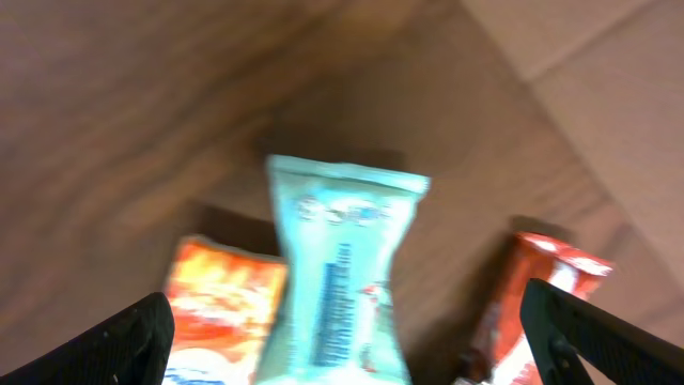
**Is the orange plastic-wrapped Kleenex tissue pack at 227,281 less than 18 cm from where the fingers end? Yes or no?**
yes

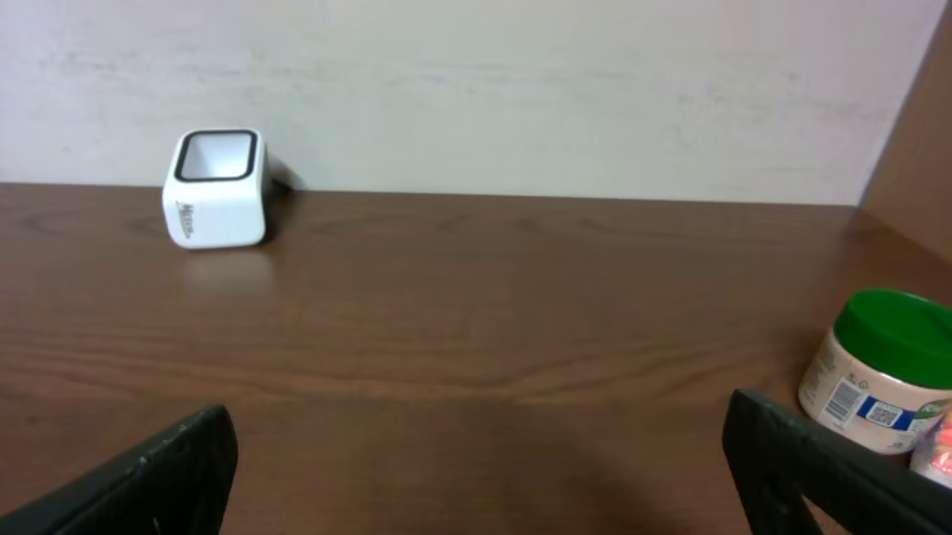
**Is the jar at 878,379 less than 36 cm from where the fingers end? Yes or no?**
yes

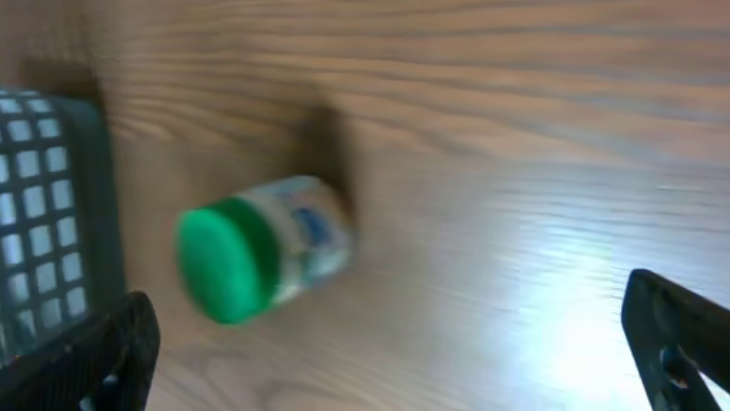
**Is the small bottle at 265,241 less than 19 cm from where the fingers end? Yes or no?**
yes

